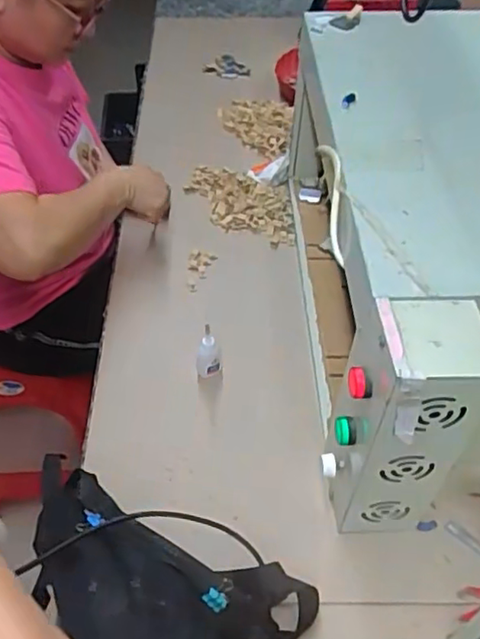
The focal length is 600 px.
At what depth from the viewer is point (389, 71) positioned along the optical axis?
1.016 metres

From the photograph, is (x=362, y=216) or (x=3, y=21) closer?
(x=362, y=216)

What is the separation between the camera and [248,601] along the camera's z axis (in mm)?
571

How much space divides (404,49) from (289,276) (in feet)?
1.305

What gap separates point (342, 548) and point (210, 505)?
0.151 meters

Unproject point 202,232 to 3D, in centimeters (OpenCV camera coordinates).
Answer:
(-6.7, -14.7, 104.4)

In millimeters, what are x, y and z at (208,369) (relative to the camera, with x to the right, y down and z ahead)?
(-44, 68, 808)

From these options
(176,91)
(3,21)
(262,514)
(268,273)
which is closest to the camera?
(262,514)

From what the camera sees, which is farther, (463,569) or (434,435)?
(463,569)

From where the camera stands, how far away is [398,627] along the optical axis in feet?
1.961

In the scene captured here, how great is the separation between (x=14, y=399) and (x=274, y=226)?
24.26 inches

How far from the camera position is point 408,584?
627mm

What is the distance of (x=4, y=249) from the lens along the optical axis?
0.696 meters

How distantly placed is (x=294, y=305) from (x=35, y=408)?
603 millimetres

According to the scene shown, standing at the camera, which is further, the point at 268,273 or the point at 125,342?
the point at 268,273

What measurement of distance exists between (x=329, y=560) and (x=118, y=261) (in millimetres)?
556

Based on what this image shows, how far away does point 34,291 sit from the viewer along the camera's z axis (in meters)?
0.980

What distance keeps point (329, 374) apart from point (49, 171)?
489 millimetres

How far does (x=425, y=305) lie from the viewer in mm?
520

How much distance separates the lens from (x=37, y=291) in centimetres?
97.9

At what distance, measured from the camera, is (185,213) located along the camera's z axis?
1.080m

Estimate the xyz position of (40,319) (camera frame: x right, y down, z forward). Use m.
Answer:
(-0.350, 0.000, 1.035)

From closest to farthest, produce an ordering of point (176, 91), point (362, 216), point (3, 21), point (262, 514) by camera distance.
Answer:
point (362, 216) → point (262, 514) → point (3, 21) → point (176, 91)
